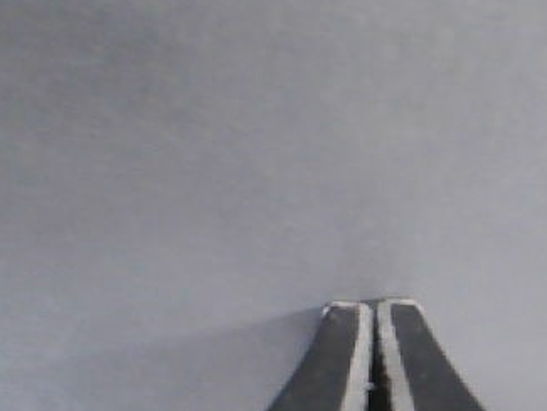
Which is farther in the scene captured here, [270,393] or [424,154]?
[270,393]

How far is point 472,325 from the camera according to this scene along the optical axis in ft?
0.41

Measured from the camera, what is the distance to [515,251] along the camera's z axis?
0.389ft

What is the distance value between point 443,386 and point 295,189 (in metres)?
0.03

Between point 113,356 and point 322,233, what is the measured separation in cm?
3.4

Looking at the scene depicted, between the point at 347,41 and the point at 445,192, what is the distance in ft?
0.09

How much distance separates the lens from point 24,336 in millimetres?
114

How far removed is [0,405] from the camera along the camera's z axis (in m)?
0.12

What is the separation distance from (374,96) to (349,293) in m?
0.03

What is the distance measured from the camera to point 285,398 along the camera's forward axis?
0.09 m

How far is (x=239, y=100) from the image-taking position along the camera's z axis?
0.10m

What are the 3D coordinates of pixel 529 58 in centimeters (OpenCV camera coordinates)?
(3.1, -1.8, 9.9)

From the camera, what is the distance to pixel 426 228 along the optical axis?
0.372ft

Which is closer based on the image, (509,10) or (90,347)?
(509,10)

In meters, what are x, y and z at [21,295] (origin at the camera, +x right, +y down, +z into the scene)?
(-0.031, 0.011, 0.110)

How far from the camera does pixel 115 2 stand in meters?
0.09

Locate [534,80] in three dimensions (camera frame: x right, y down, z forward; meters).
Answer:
(0.033, -0.016, 0.101)

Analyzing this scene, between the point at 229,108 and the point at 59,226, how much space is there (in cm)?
2.5

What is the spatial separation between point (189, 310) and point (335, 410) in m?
0.03

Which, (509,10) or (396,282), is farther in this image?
(396,282)

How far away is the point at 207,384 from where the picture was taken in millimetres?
124
